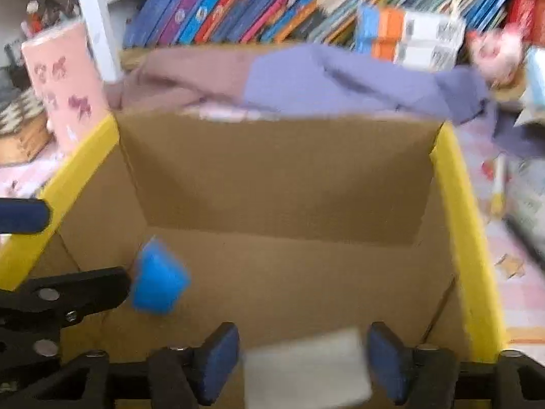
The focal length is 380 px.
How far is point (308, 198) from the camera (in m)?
0.284
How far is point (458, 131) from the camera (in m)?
0.443
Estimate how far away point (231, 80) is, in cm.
45.7
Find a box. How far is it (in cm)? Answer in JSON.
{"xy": [301, 228], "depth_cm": 30.7}
